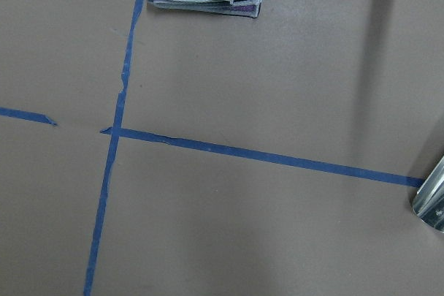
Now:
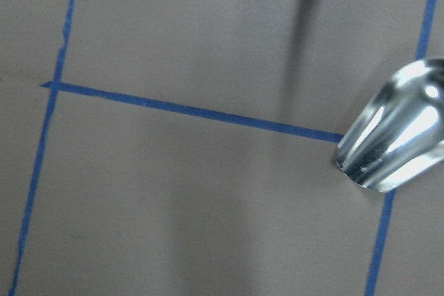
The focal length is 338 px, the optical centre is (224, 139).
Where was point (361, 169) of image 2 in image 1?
[437, 213]
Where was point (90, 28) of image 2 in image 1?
[150, 72]
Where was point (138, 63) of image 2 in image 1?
[201, 108]
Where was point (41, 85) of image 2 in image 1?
[101, 131]
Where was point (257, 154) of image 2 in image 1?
[328, 199]
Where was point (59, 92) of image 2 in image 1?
[120, 138]
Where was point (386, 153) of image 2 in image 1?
out of view
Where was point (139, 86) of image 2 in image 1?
[202, 131]
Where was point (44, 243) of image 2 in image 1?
[110, 292]
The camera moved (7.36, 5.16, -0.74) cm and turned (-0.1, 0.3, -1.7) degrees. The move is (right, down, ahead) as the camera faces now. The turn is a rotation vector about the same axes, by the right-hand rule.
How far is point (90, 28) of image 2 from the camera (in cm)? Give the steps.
In image 1: (150, 72)
Lens distortion: small
Corrected for the turn = (150, 72) rotated by (0.1, -0.3, 1.7) degrees = (150, 69)
Shift in x = 150 - 90 = 60 px
Pixels from centre = 150 - 224 = -74 px
Depth = (focal length * move right - pixels from centre * move ahead) / shift = (338 * 7.36 - (-74) * (-0.74)) / 60 = (2487.68 - 54.76) / 60 = 2432.92 / 60 = 40.5 cm
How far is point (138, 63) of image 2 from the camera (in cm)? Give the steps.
In image 1: (201, 108)
Lens distortion: small
Corrected for the turn = (201, 108) rotated by (0.1, -0.3, 1.7) degrees = (200, 107)
Shift in x = 200 - 138 = 62 px
Pixels from centre = 200 - 224 = -24 px
Depth = (focal length * move right - pixels from centre * move ahead) / shift = (338 * 7.36 - (-24) * (-0.74)) / 62 = (2487.68 - 17.76) / 62 = 2469.92 / 62 = 39.8 cm
